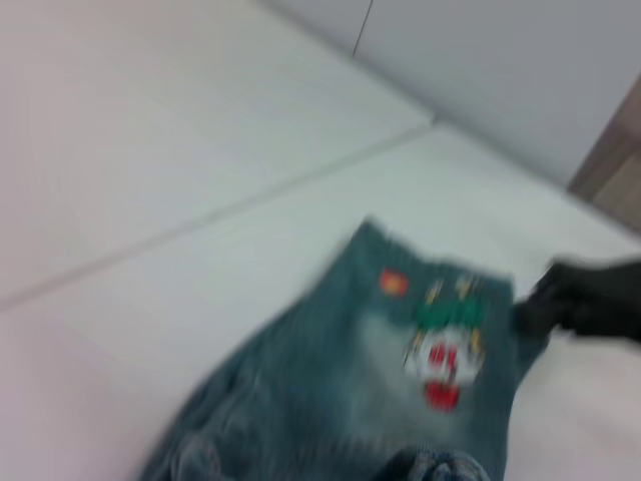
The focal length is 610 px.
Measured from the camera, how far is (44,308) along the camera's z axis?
0.401m

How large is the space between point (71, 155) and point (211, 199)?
0.406ft

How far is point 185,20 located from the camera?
833 mm

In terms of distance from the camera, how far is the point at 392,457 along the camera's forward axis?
1.221ft

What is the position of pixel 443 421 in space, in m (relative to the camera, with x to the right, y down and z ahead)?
(0.087, 0.119, 0.410)

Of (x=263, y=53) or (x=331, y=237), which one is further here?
(x=263, y=53)

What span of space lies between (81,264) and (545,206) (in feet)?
1.764

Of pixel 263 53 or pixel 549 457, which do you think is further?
pixel 263 53

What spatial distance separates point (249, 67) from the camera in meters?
0.783

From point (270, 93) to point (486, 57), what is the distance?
1.070 feet

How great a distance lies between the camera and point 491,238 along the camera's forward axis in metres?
0.646

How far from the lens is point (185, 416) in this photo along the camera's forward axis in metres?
0.361

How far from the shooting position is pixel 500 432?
16.04 inches

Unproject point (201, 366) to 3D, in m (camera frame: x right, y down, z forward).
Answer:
(-0.074, 0.081, 0.403)

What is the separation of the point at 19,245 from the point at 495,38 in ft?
2.218

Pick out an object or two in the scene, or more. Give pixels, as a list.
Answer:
- embroidery [441, 346]
- brownish panel [613, 165]

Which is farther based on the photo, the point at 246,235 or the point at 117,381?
the point at 246,235

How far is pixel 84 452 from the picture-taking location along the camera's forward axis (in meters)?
0.336
